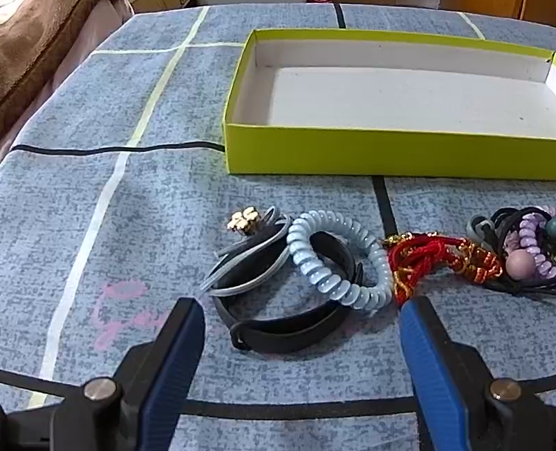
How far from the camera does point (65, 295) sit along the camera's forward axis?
18.4cm

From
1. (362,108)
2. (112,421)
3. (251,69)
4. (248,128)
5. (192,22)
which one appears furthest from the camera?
(192,22)

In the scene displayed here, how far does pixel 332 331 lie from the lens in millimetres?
170

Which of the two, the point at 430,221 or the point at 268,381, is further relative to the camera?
the point at 430,221

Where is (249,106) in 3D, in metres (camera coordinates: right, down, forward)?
(-0.020, -0.083, 0.288)

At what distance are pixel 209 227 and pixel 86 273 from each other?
0.067m

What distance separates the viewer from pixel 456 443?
0.068 metres

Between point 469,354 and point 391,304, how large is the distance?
8.8cm

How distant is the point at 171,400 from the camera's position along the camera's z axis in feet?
0.289

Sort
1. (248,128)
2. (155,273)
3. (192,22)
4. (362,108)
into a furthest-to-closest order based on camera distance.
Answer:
(192,22), (362,108), (248,128), (155,273)

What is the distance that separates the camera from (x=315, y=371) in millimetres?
159

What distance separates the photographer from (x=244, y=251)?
0.187 meters

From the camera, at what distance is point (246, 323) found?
162mm

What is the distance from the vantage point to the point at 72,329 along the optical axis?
0.563ft

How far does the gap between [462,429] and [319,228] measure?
0.125m

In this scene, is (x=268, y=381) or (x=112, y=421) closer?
(x=112, y=421)

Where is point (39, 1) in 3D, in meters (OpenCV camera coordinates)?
(-0.517, -0.461, 0.706)

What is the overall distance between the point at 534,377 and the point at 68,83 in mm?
400

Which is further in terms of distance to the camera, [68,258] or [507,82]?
[507,82]

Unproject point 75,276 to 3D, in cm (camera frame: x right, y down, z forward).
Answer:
(-10.0, 2.6, 19.3)

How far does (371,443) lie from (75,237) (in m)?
0.175

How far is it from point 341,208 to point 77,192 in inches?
5.98

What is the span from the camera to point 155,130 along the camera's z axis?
0.279m
